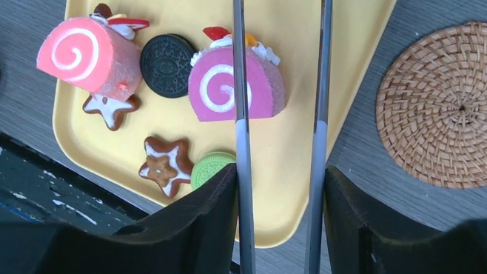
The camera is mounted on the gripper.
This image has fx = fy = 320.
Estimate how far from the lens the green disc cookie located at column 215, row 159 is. Approx. 24.0 centimeters.
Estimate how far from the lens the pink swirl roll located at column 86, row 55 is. Approx. 21.0 centimeters.
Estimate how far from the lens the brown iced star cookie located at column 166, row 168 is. Approx. 24.5 centimeters.
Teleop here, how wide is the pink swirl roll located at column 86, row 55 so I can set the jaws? Approx. 4.5 centimeters.
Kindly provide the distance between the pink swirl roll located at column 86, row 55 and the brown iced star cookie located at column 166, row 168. Approx. 9.5 centimeters.
